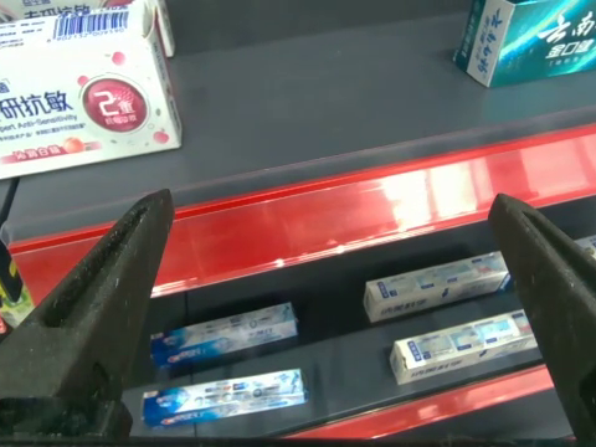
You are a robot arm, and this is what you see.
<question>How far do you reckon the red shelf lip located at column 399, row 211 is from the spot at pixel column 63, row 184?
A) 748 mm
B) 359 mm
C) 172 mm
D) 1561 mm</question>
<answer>C</answer>
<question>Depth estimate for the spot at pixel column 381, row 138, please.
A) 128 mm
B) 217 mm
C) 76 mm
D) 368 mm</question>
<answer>B</answer>
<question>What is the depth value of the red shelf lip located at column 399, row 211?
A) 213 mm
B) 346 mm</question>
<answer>A</answer>
